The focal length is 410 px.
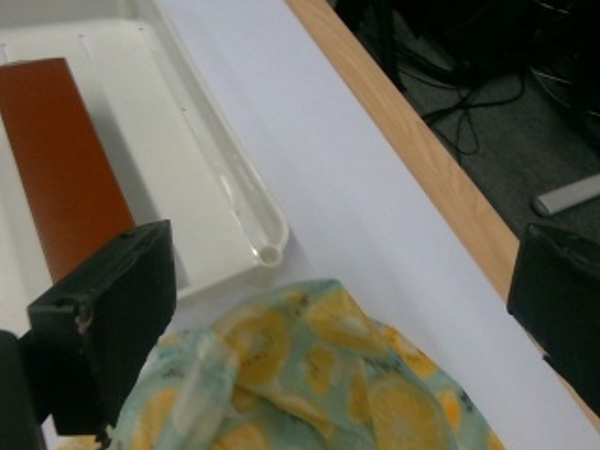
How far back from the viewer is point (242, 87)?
39.5cm

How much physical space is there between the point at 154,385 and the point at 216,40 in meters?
0.352

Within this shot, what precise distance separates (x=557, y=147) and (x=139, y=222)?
1661mm

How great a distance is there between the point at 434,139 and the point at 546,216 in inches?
41.88

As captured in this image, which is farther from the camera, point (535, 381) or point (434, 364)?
point (535, 381)

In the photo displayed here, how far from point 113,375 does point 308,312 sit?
167 millimetres

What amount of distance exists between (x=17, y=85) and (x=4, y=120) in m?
0.031

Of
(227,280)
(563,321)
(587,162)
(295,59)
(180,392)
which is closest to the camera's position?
(563,321)

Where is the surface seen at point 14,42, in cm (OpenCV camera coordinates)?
(-25.1, -16.0, 35.5)

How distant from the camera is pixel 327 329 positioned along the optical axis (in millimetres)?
231

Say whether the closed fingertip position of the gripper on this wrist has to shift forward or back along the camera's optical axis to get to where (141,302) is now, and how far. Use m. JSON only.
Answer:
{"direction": "back", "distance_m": 0.034}

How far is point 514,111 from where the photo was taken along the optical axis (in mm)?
1572

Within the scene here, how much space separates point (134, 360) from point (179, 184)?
0.259 metres

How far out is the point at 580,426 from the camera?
29.6cm

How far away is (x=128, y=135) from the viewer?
0.334 meters

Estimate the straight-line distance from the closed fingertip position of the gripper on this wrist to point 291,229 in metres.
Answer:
0.215

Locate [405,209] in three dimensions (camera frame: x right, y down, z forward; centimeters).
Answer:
(9.4, -1.4, 36.3)

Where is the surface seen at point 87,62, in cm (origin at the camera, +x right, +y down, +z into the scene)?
(-19.1, -14.6, 36.4)

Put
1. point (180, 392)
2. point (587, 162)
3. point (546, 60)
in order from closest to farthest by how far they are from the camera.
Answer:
point (180, 392) → point (587, 162) → point (546, 60)

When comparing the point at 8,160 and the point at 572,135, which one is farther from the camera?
the point at 572,135

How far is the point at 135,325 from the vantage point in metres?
0.076

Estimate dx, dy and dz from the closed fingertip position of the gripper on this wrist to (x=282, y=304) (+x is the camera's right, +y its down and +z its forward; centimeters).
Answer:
(-1.8, 3.5, 10.1)

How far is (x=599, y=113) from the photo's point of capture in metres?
1.674

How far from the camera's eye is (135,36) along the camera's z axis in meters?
0.393

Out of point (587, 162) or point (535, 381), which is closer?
point (535, 381)

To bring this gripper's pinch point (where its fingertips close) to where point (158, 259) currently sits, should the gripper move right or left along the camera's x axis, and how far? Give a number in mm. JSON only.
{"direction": "left", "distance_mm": 38}

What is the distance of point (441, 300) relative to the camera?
32.4 centimetres
